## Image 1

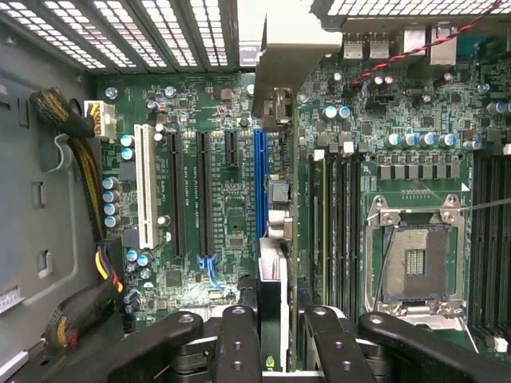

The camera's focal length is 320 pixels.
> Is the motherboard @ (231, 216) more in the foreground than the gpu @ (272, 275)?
no
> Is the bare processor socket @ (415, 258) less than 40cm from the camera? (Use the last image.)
yes
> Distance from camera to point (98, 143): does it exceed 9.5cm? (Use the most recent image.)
yes
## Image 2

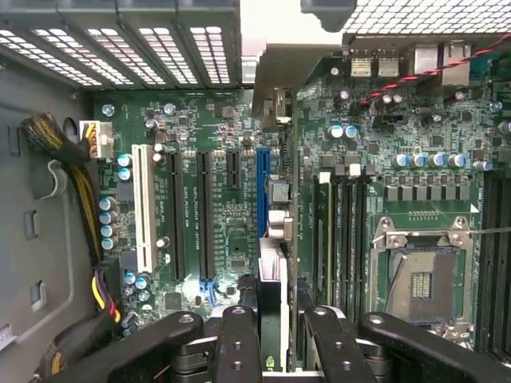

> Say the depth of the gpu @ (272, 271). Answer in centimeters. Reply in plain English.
From where the picture was taken, the gpu @ (272, 271) is about 12.4cm away.
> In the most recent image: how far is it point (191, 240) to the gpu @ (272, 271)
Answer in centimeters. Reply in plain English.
The direct distance between point (191, 240) and the gpu @ (272, 271) works out to 11.1cm.
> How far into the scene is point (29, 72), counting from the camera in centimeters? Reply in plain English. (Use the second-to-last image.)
The distance between the lens and point (29, 72) is 16.2cm.
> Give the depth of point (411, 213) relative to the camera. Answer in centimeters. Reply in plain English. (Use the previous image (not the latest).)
The z-distance from the camera to point (411, 213) is 23.3cm.
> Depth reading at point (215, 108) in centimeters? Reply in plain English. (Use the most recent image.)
The estimated depth of point (215, 108) from the camera is 21.5cm.
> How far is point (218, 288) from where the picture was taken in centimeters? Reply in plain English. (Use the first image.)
The image puts point (218, 288) at a depth of 23.4cm.
